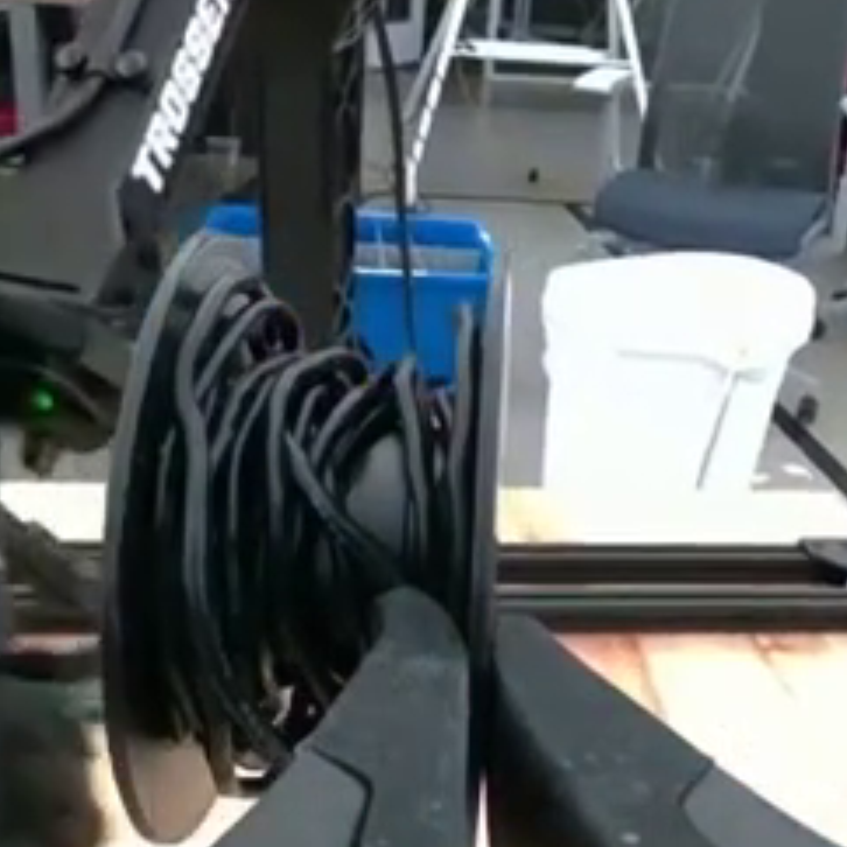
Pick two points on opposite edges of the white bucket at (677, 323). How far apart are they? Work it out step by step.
Real size: about 37.9 cm
Opposite edges: (547, 372), (785, 372)
Size in the image = 785 - 547 = 238 px
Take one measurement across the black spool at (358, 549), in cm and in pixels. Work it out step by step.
Real size: about 4.0 cm
Opposite edges: (107, 536), (495, 557)
Size in the image = sqrt((495 - 107)^2 + (557 - 536)^2) = 389 px
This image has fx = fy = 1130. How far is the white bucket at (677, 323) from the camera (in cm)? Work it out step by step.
Distance from the camera = focal length * real size / size in the image = 1130 * 37.9 / 238 = 179.9 cm
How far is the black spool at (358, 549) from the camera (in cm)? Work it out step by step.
Distance from the camera = focal length * real size / size in the image = 1130 * 4.0 / 389 = 11.6 cm
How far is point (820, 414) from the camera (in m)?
2.985
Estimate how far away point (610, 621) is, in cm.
67.9
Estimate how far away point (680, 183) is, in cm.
280.5
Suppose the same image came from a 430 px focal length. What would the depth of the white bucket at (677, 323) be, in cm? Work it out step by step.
Distance from the camera = focal length * real size / size in the image = 430 * 37.9 / 238 = 68.5 cm
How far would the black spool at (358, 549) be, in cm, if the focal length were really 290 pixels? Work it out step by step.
Distance from the camera = focal length * real size / size in the image = 290 * 4.0 / 389 = 3.0 cm
